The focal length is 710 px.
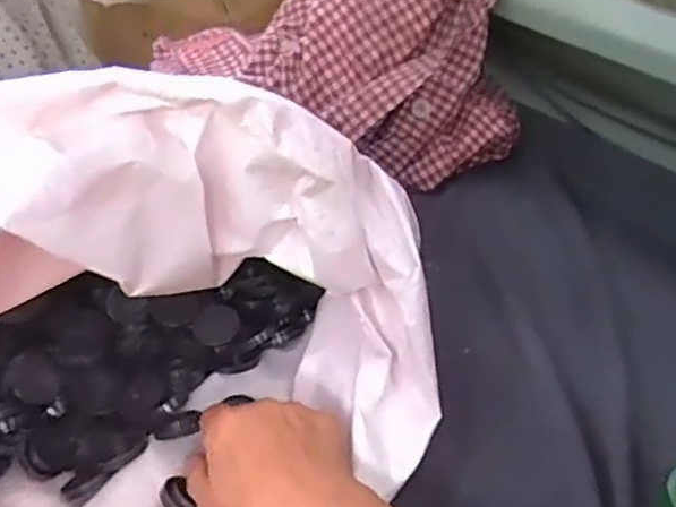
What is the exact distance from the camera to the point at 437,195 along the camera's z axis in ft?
2.327

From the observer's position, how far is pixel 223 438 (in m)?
0.401

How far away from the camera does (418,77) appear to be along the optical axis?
0.636m

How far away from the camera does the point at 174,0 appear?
1610mm

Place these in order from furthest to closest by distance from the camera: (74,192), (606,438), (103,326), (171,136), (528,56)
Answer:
(528,56), (103,326), (606,438), (171,136), (74,192)

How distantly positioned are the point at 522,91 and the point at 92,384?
67.4cm

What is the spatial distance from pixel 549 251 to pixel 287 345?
25.9 centimetres

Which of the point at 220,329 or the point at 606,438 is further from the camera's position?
the point at 220,329

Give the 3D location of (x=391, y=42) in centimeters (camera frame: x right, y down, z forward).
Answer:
(5.0, -19.7, 65.7)

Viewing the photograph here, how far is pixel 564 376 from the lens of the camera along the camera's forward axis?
0.518 m

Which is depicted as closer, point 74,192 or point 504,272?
point 74,192

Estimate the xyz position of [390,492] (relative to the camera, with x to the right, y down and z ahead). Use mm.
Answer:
(31, 140, 421)

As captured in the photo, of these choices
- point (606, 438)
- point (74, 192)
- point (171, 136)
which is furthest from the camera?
point (606, 438)

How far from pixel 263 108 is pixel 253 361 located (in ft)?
0.702

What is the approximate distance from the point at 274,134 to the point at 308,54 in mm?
307

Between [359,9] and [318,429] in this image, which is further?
[359,9]

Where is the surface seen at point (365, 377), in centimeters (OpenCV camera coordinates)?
(1.8, 7.8, 45.6)

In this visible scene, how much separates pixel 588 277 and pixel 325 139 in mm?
309

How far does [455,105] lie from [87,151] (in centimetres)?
42.3

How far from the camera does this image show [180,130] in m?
0.406

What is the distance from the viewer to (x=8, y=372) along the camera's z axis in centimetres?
50.4

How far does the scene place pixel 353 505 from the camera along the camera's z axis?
37.3 cm

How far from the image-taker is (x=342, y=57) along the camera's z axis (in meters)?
0.660
